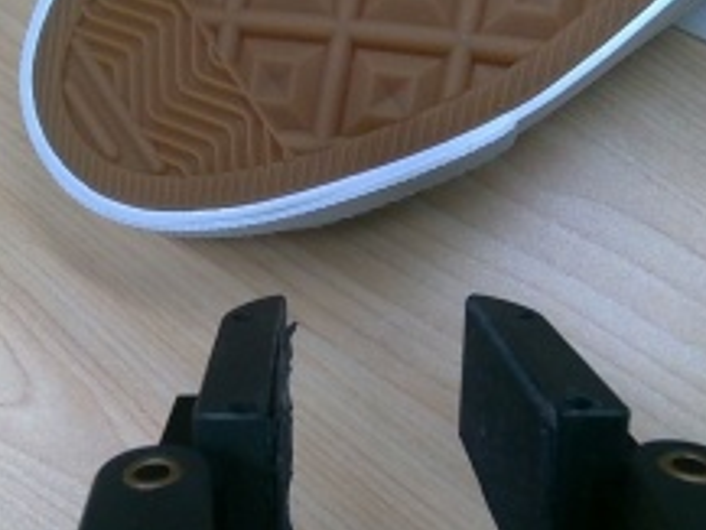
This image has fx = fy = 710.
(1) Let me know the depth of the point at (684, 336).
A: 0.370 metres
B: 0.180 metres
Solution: B: 0.180 metres
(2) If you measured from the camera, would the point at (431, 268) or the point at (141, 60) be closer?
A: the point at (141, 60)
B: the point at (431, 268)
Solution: A: the point at (141, 60)
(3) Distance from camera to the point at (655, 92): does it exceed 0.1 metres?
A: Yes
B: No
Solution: A: Yes
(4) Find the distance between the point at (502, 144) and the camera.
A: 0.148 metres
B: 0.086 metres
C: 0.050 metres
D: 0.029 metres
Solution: A: 0.148 metres
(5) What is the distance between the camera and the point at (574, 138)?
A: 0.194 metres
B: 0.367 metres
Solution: A: 0.194 metres
